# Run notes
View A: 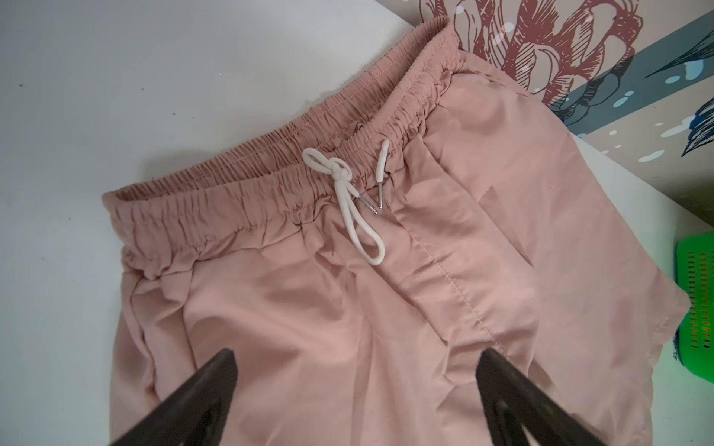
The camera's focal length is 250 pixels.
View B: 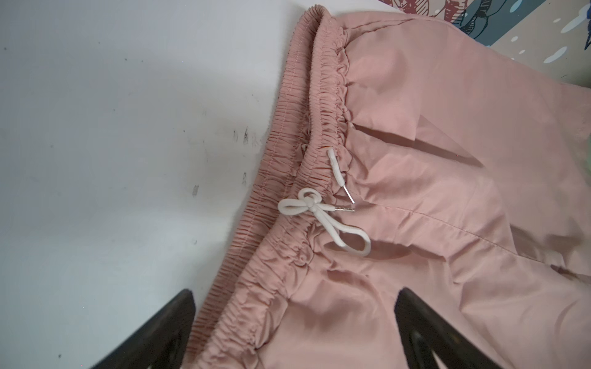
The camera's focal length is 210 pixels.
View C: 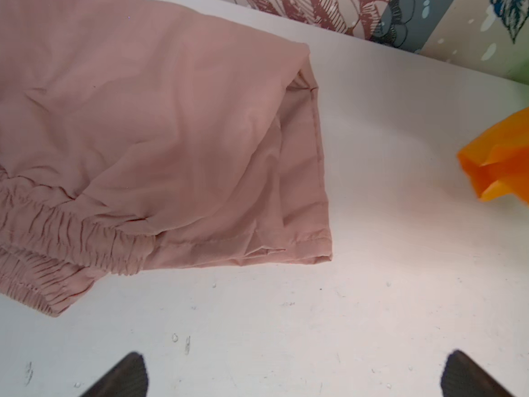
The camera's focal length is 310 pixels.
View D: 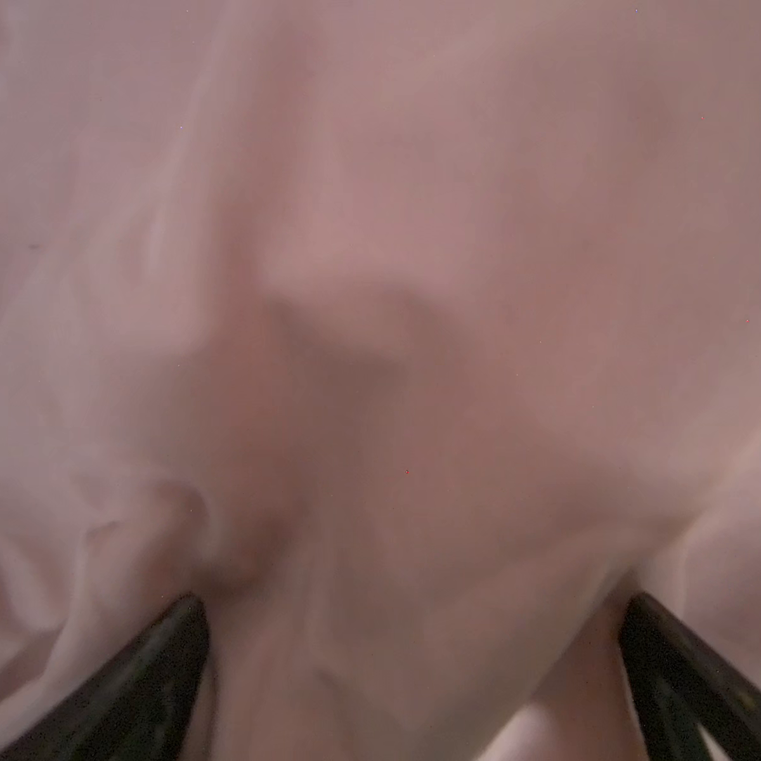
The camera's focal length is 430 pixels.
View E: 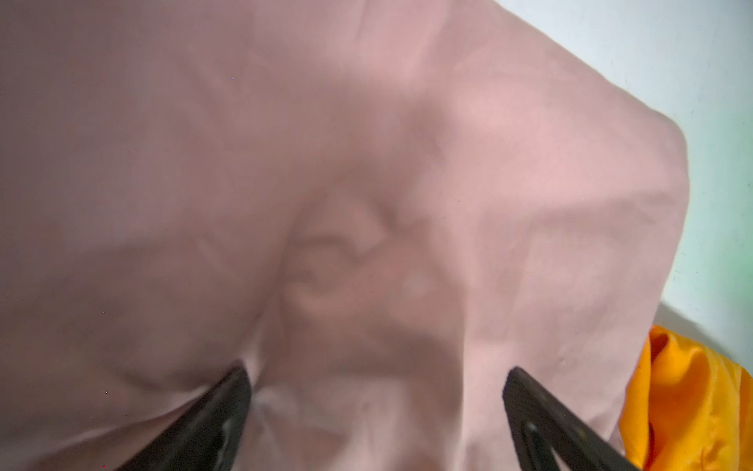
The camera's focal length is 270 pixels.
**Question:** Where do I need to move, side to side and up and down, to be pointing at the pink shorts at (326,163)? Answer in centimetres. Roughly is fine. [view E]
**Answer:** Left 2 cm, up 6 cm.

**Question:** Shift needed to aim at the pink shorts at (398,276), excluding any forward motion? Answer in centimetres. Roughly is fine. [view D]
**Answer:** Left 0 cm, up 6 cm.

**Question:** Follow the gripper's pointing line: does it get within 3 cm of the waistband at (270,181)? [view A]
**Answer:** No.

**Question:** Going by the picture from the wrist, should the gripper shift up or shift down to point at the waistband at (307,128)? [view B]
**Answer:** Up.

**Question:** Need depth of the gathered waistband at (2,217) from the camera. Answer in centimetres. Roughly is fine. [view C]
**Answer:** 19 cm.

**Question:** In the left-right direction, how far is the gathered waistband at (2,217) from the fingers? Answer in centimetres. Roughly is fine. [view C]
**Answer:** Left 18 cm.

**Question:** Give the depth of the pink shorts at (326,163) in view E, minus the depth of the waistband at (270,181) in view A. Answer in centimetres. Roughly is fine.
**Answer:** -7 cm.

